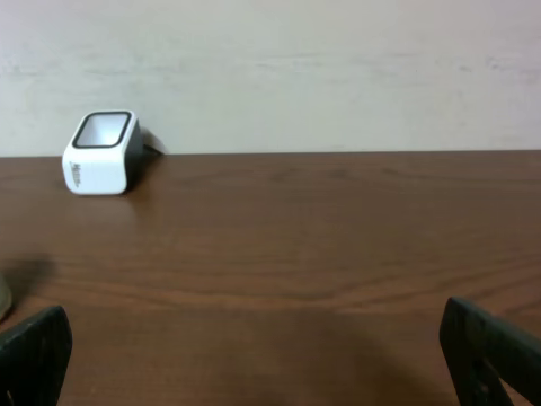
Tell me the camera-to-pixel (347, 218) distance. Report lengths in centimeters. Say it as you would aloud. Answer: Forty-four centimetres.
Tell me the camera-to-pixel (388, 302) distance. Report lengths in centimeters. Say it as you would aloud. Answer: Thirty-two centimetres.
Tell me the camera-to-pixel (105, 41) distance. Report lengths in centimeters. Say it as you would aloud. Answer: Fifty-three centimetres.
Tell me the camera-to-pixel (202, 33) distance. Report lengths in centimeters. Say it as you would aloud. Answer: Fifty-two centimetres.
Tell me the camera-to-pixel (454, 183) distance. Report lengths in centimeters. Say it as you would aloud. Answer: Fifty-one centimetres.
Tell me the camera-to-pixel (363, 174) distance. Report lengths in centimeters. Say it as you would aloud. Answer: Fifty-three centimetres.
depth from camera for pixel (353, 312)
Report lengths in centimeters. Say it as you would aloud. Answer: Thirty-one centimetres.
